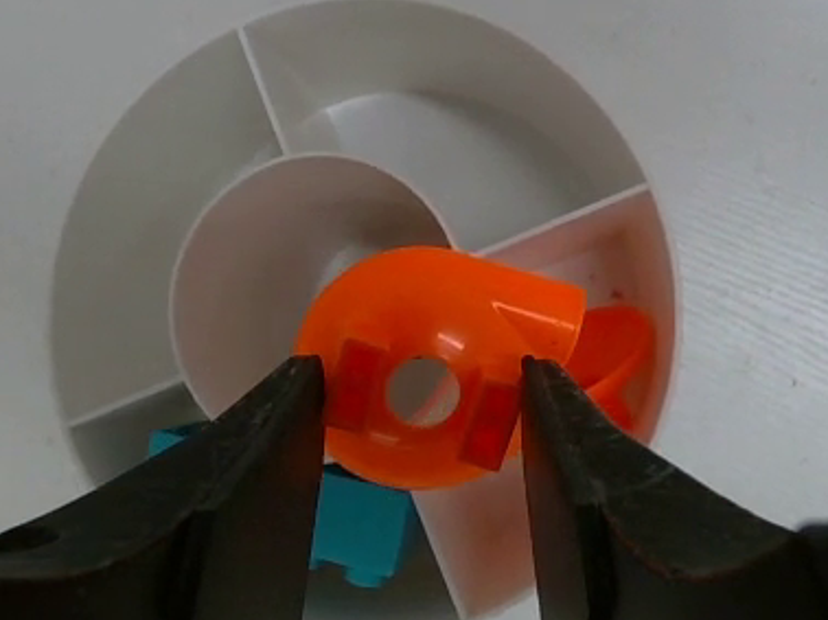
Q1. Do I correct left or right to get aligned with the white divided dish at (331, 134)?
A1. Looks like left.

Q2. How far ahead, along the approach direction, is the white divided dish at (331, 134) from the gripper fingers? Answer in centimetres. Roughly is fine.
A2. About 12 centimetres.

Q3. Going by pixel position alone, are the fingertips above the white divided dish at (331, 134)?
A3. No.

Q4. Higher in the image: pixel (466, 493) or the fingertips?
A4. In the image, the fingertips appear higher than pixel (466, 493).

